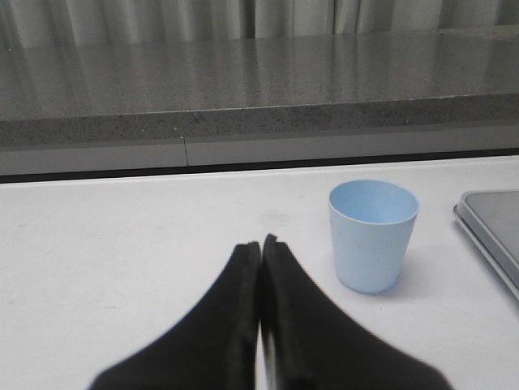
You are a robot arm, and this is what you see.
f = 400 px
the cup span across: 6.6 cm
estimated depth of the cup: 32.5 cm
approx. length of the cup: 10.5 cm
